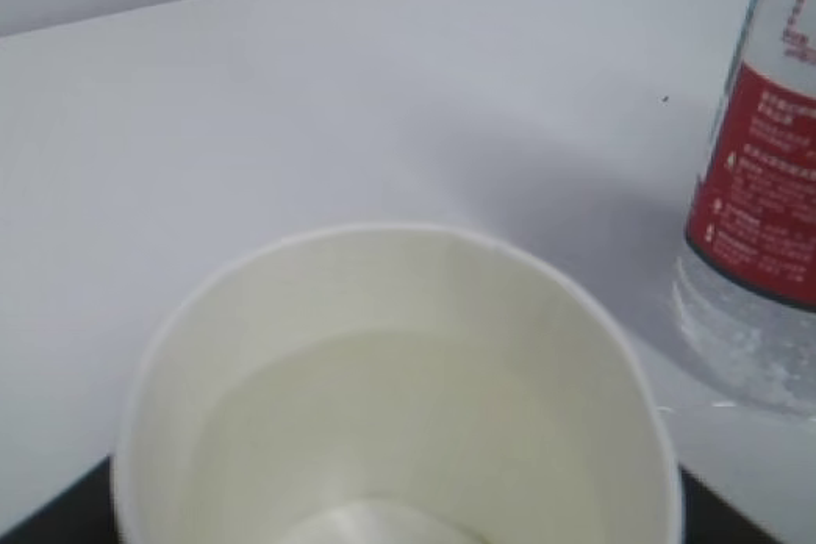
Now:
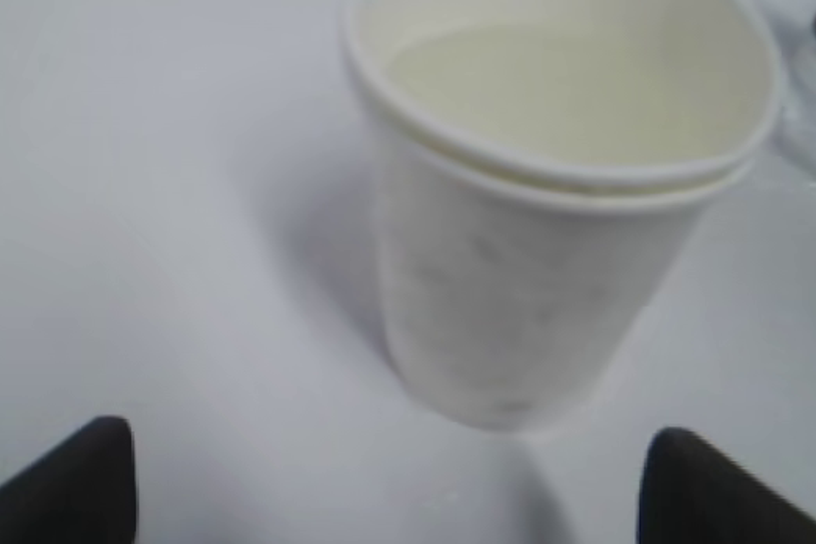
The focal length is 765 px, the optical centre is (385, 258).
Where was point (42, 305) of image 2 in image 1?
out of view
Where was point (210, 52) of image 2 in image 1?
[31, 295]
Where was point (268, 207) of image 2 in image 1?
hidden
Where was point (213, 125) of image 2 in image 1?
[37, 398]
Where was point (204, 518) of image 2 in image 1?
out of view
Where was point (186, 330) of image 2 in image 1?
out of view
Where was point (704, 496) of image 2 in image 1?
on the gripper
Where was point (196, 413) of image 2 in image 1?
out of view
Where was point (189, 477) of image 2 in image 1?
out of view
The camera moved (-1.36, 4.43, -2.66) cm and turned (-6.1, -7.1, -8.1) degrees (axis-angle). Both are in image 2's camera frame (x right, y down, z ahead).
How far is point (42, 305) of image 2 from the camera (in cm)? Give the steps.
Same point in image 1: out of view, so can't triangulate
Estimated depth ≈ 18.2 cm
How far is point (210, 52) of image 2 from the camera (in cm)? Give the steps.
Same point in image 1: (31, 295)
Lens distortion: small
Without the rotation = (31, 295) rotated by (6.1, 7.1, 8.1) degrees = (143, 172)
Shift in y = 172 - 52 = 120 px
Pixels from centre = 172 - 258 = -86 px
Depth = (focal length * move down - pixels from centre * move ahead) / shift = (765 * 4.43 - (-86) * (-2.66)) / 120 = (3388.95 - 228.76) / 120 = 3160.19 / 120 = 26.3 cm
